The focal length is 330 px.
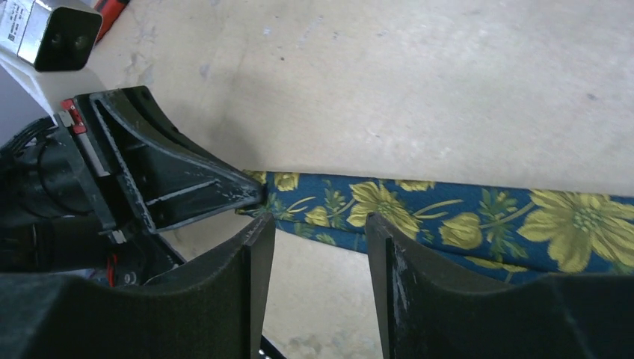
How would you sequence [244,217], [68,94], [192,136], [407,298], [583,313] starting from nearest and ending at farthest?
[583,313] → [407,298] → [68,94] → [244,217] → [192,136]

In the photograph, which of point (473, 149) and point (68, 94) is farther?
point (68, 94)

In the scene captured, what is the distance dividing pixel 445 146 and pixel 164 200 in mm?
189

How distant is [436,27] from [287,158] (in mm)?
131

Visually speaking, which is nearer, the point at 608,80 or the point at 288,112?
the point at 608,80

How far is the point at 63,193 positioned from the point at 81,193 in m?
0.012

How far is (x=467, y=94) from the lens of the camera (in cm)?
17.3

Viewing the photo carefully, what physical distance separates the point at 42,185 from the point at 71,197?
1.9cm

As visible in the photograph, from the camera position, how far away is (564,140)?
0.484ft

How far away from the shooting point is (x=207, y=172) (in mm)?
229

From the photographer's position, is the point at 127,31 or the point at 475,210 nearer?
the point at 475,210

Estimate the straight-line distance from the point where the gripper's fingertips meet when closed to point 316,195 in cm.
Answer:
7.3

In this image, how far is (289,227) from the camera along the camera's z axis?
0.779 ft

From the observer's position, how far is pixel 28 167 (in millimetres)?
217

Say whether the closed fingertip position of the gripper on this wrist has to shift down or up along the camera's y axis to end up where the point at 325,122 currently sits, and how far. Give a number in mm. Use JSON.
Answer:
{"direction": "up", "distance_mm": 59}

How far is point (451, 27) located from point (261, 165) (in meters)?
0.164

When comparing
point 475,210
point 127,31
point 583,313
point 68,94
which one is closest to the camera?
point 583,313

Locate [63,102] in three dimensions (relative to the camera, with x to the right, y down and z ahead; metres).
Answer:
(-0.155, -0.049, 0.191)

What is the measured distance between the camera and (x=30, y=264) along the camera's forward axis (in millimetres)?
300

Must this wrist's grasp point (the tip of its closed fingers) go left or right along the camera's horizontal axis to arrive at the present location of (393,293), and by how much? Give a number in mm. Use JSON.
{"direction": "right", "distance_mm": 22}

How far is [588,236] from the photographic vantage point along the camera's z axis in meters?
0.138

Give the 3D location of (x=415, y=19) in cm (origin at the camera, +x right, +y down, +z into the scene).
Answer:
(5.5, -9.8, 19.1)

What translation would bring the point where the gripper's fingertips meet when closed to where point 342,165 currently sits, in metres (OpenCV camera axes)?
(0.015, -0.028, 0.068)

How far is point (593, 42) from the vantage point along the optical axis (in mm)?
143

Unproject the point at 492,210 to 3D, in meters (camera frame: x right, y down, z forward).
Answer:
(0.084, 0.013, 0.161)

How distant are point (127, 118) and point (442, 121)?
0.194 m

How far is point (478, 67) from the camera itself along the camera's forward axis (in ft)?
0.558
